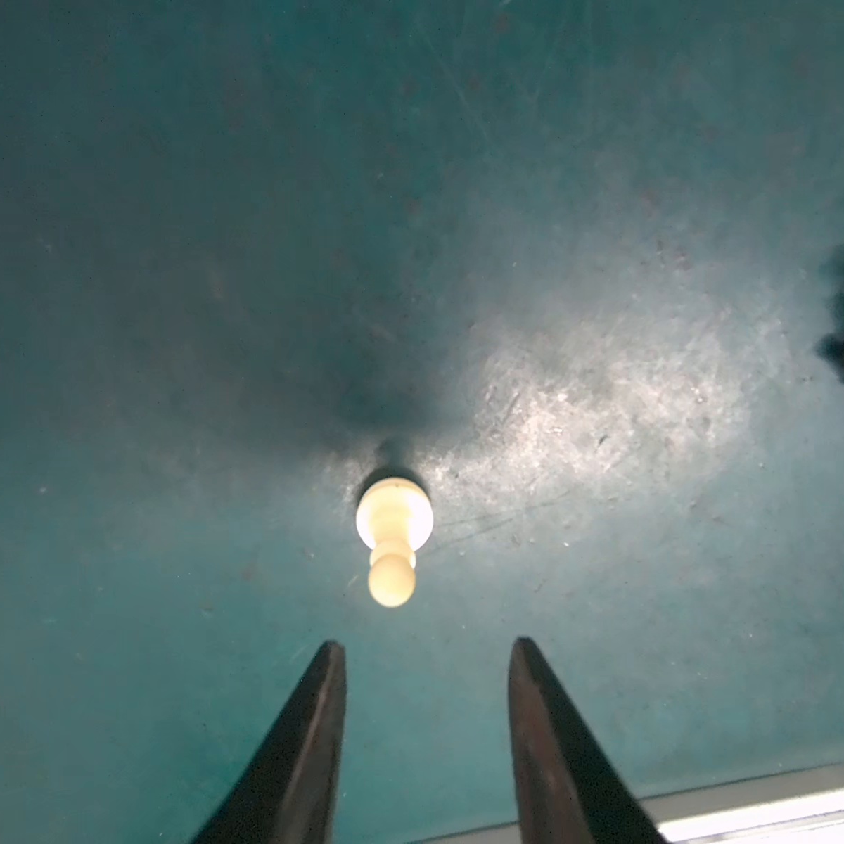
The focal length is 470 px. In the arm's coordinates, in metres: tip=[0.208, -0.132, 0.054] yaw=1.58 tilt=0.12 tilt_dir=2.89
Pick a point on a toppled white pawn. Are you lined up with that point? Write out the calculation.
Toppled white pawn: at (393, 540)
Where the gripper would land: (420, 536)
Offset right in the picture: about -0.007 m
Offset up in the picture: about 0.010 m
Picture right, in the arm's axes = (cos(yaw), sin(yaw)) = (cos(1.58), sin(1.58)) = (-0.009, 1.000)
Picture up, in the arm's axes = (-sin(yaw), cos(yaw)) = (-1.000, -0.009)
Move = offset right * picture right + offset up * picture up = -0.007 * (-0.009, 1.000) + 0.010 * (-1.000, -0.009) = (-0.010, -0.007) m
Goal = tip + move = (0.208, -0.132) + (-0.010, -0.007) = (0.198, -0.139) m
Distance to move = sqrt((-0.010)^2 + (-0.007)^2) = 0.012 m
Lined up (within 0.02 m)? 0.012 < 0.02, so yes
